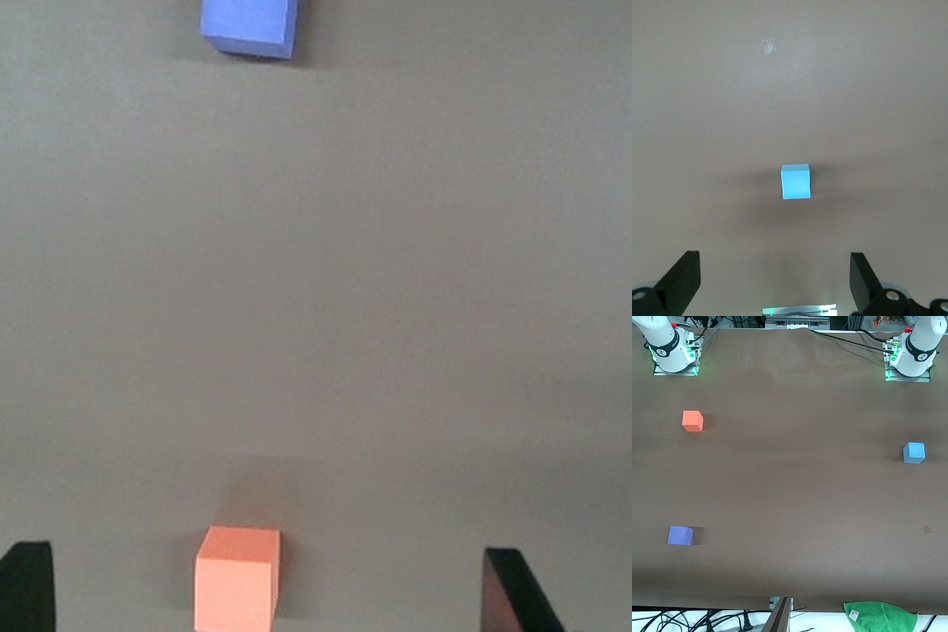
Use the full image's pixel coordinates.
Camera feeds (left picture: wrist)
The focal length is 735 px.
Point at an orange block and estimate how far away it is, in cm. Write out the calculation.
Position in the image: (237, 579)
Endpoints: (193, 577), (278, 583)
Size in the image = sqrt((278 - 193)^2 + (583 - 577)^2) = 85 px
Real size ≈ 6.7 cm
Depth = focal length * real size / size in the image = 735 * 6.7 / 85 = 57.9 cm
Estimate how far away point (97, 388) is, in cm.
61.3
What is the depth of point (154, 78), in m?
0.57
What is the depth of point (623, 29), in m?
0.55
